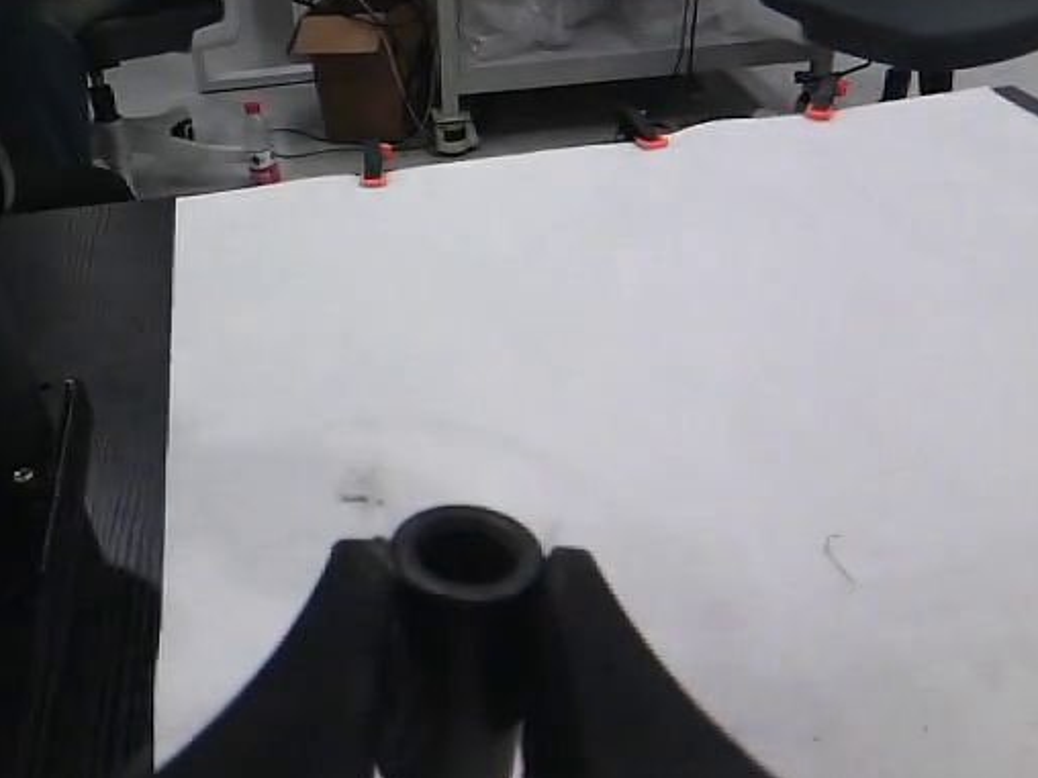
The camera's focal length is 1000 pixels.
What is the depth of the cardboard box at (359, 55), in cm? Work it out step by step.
True size ≈ 29.5 cm
Opposite edges: (359, 7), (359, 141)
Size in pixels = 141 - 7 = 134 px
Depth = focal length * true size / size in pixels = 1000 * 29.5 / 134 = 220.1 cm
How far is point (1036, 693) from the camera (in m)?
0.33
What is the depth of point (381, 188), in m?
0.65
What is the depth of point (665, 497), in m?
0.41
